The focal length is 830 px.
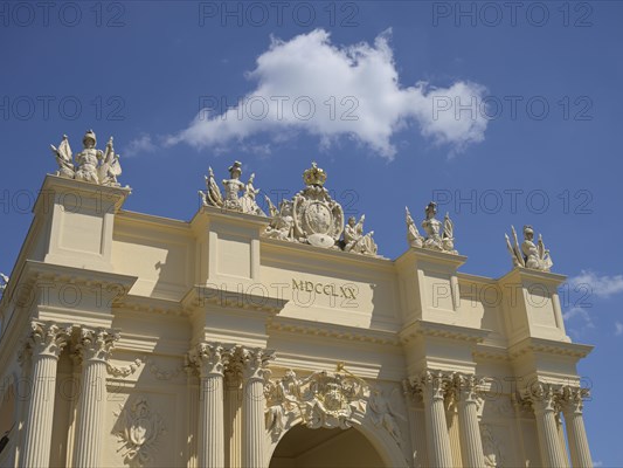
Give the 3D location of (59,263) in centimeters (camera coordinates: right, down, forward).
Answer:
(-591, 70, 1931)

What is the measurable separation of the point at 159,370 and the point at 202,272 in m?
2.77

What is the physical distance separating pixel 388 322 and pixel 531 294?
5.31 m

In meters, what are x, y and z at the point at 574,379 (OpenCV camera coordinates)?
(8.09, 4.48, 25.36)

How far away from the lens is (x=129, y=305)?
20.4 metres

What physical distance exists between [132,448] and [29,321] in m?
3.81

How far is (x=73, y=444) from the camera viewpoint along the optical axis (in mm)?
18402

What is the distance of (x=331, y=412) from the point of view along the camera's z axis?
72.2ft

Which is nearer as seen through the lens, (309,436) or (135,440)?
(135,440)

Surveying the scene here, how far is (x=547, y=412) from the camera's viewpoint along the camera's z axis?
2447cm

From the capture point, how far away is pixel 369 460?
24.2m

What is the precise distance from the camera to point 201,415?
19.6 metres

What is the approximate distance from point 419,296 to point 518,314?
4058 mm

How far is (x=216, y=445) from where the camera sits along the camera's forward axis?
63.2ft

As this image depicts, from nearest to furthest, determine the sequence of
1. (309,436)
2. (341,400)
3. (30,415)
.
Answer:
(30,415), (341,400), (309,436)

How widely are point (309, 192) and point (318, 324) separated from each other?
5.01 metres

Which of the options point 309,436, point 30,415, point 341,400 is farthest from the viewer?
point 309,436

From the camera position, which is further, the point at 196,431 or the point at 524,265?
the point at 524,265

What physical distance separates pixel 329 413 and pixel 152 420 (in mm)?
4776

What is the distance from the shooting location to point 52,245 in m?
19.6

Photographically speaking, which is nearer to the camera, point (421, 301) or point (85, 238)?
point (85, 238)

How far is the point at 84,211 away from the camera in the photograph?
804 inches

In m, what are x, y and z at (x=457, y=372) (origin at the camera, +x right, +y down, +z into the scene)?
(4.11, 3.90, 23.21)
